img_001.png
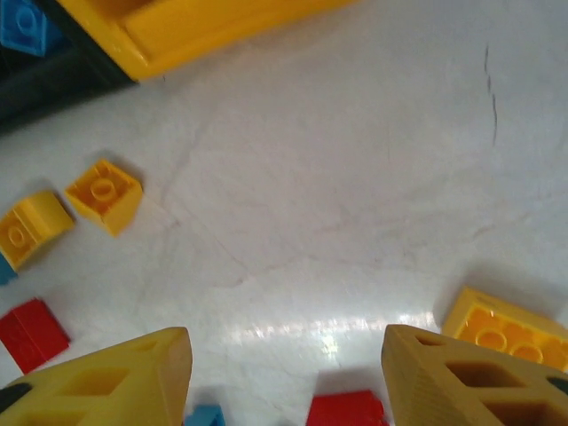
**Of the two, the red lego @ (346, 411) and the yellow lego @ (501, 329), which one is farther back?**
The red lego

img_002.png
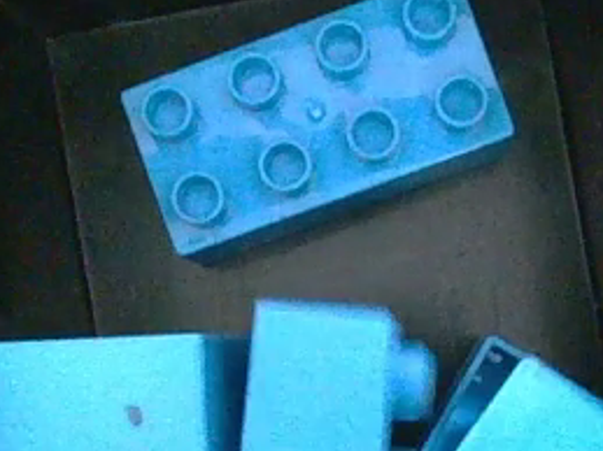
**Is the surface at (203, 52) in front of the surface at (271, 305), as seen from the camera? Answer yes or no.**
No

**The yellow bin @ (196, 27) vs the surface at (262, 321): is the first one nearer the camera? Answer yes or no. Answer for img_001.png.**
Yes

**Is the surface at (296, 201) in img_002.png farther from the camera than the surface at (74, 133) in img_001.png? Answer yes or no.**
No

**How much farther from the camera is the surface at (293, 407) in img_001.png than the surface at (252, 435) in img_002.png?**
10.6 cm

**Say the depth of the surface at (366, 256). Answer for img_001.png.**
19.4 cm

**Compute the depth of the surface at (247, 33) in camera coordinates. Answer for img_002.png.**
18.6 cm

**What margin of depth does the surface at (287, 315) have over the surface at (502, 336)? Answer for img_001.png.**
5.4 cm

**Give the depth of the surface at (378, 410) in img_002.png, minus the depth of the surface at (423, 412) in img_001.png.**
5.4 cm

